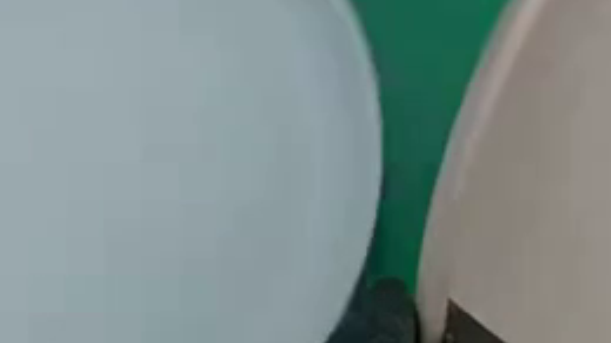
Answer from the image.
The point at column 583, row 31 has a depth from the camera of 4 in.
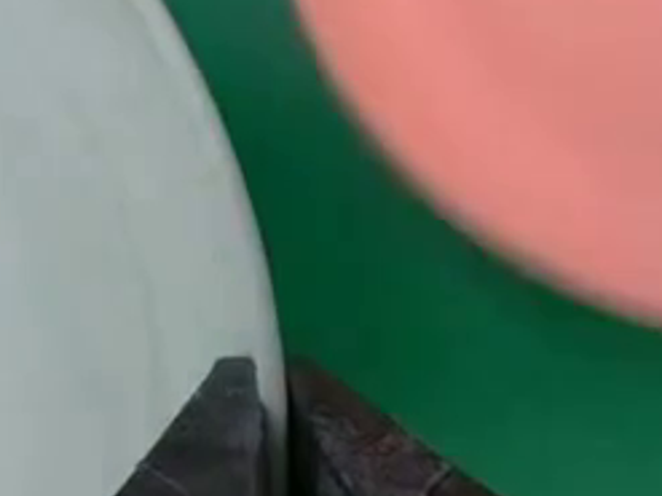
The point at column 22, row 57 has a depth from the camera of 5 in.
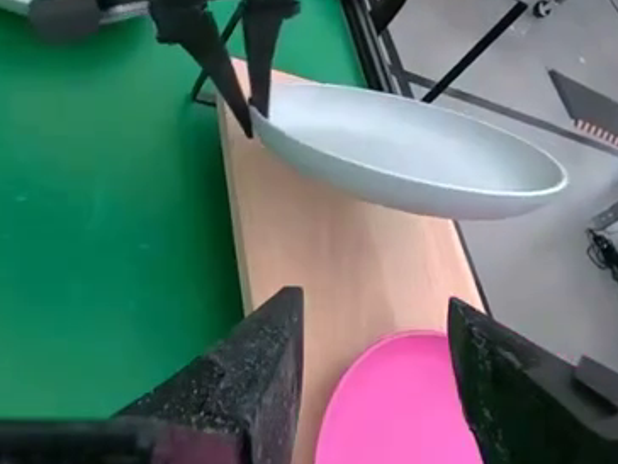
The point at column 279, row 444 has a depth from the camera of 3 in.
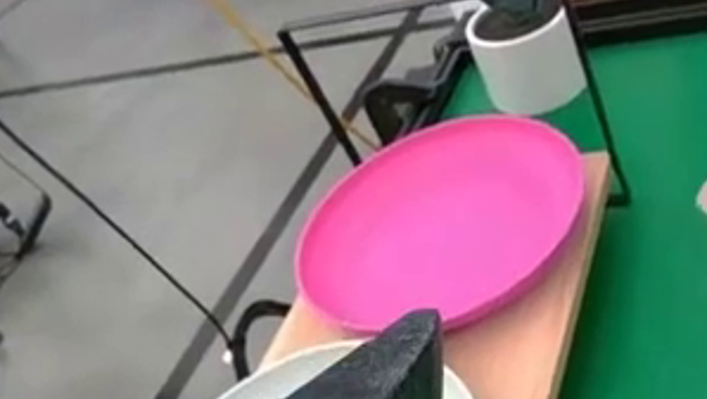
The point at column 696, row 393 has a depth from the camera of 15 in.
